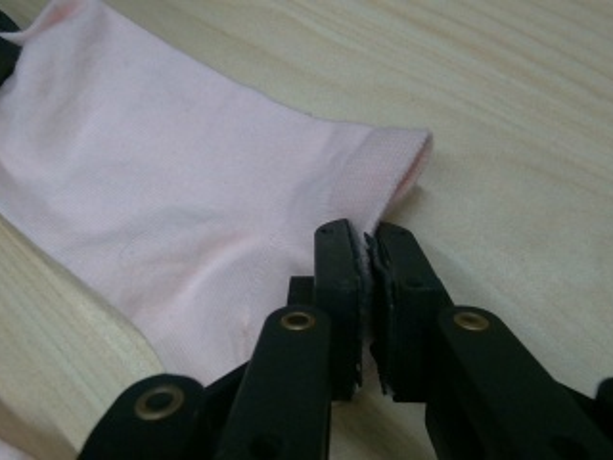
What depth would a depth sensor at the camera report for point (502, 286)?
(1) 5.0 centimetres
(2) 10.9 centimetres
(2) 10.9 centimetres
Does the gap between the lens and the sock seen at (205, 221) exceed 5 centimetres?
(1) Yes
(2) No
(1) Yes
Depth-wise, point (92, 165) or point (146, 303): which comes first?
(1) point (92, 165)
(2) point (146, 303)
(2) point (146, 303)
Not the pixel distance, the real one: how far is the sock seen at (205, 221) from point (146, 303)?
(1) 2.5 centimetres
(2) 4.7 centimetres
(1) 2.5 centimetres
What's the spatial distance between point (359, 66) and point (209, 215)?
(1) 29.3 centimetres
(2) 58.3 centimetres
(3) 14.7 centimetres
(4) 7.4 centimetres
(4) 7.4 centimetres
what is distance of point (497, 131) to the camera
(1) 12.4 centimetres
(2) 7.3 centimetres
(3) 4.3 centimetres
(1) 12.4 centimetres
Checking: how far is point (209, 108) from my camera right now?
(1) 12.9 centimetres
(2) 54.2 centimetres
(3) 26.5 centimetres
(1) 12.9 centimetres
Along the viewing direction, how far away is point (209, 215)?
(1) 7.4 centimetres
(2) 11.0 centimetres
(2) 11.0 centimetres
